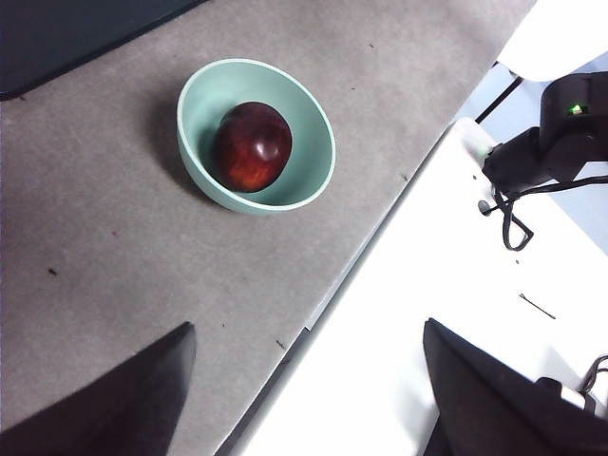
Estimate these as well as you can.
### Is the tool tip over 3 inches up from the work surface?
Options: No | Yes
Yes

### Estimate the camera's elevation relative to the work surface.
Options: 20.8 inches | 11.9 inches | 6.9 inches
11.9 inches

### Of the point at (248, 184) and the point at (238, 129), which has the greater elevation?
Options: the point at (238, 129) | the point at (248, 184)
the point at (238, 129)

